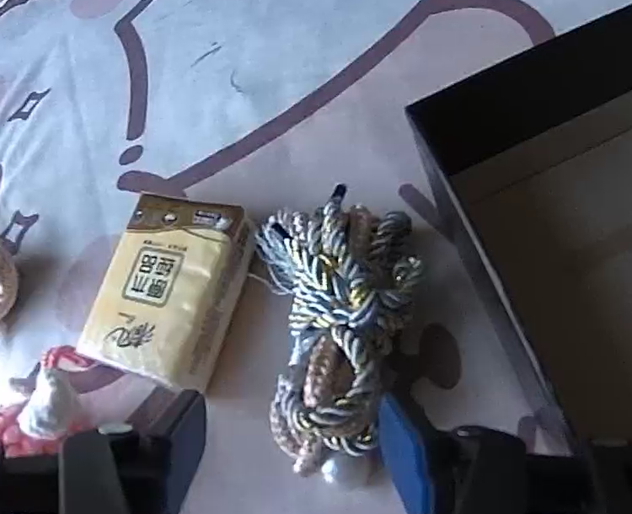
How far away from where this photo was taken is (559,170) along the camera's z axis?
22.8cm

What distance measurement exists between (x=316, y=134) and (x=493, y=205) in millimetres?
89

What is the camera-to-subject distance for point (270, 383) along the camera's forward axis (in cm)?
23.5

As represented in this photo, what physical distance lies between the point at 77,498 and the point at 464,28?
26.7 cm

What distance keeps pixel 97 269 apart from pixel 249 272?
0.084m

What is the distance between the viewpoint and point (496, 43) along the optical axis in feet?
0.870

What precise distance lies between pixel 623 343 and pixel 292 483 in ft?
0.416

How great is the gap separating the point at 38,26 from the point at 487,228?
36.5 centimetres

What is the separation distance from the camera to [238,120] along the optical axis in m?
0.297

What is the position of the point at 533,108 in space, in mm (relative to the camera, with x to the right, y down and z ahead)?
(72, -49, 195)

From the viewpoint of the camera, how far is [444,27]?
0.280 meters

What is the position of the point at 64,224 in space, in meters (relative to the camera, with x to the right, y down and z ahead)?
(-0.132, -0.017, 0.312)

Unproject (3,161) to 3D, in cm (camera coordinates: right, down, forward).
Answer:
(-19.6, -6.0, 35.7)

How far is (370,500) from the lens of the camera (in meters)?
0.205

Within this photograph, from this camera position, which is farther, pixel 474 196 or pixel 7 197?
pixel 7 197

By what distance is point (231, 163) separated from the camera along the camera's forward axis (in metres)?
0.287

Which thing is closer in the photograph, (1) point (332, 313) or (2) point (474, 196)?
(1) point (332, 313)

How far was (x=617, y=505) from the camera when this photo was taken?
0.223 feet

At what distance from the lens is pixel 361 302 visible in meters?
0.191

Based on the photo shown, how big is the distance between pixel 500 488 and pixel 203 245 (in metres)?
0.181

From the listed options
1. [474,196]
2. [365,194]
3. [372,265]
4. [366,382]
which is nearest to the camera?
[366,382]

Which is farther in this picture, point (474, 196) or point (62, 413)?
point (474, 196)

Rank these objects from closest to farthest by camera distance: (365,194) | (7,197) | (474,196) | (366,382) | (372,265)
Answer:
(366,382) < (372,265) < (474,196) < (365,194) < (7,197)
